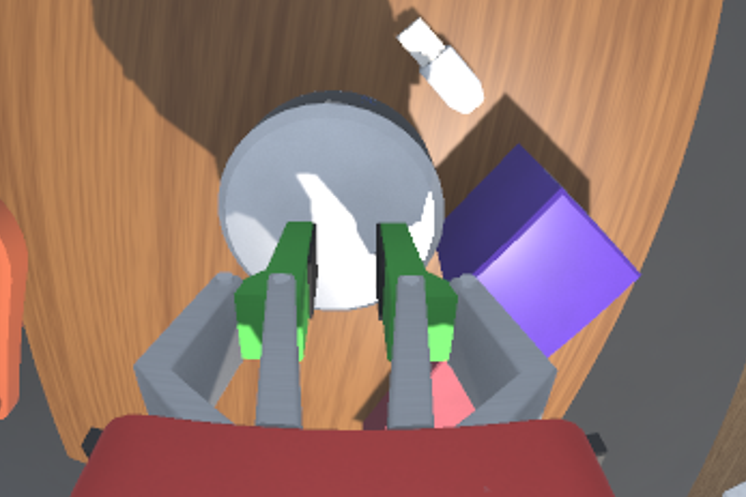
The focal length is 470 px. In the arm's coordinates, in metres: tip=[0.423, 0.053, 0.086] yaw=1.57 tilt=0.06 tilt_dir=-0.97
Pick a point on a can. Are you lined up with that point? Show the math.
Can: pixel (334, 188)
Spot straight below the gripper: (348, 237)
Gap right in the image ≈ -0.005 m
Gap up in the image ≈ 0.020 m
Image right, in the arm's axes = (cos(yaw), sin(yaw)) = (cos(1.57), sin(1.57)) = (0.001, 1.000)
Image up, in the arm's axes = (-sin(yaw), cos(yaw)) = (-1.000, 0.001)
Move = gap right × image right + gap up × image up = -0.005 × (0.001, 1.000) + 0.020 × (-1.000, 0.001) = (-0.020, -0.005) m
Target = tip + move = (0.423, 0.053) + (-0.020, -0.005) = (0.403, 0.048) m
Distance to move = √((-0.020)² + (-0.005)²) = 0.021 m
Lined up (within 0.02 m)? 0.021 ≥ 0.02, so no
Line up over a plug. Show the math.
Plug: pixel (443, 67)
Spot straight below the gripper: (348, 237)
Gap right in the image ≈ 0.034 m
Gap up in the image ≈ 0.060 m
Image right, in the arm's axes = (cos(yaw), sin(yaw)) = (cos(1.57), sin(1.57)) = (0.001, 1.000)
Image up, in the arm's axes = (-sin(yaw), cos(yaw)) = (-1.000, 0.001)
Move = gap right × image right + gap up × image up = 0.034 × (0.001, 1.000) + 0.060 × (-1.000, 0.001) = (-0.060, 0.034) m
Target = tip + move = (0.423, 0.053) + (-0.060, 0.034) = (0.363, 0.087) m
Distance to move = √((-0.060)² + 0.034²) = 0.069 m
Lined up to begin with (within 0.02 m)? 0.069 ≥ 0.02, so no
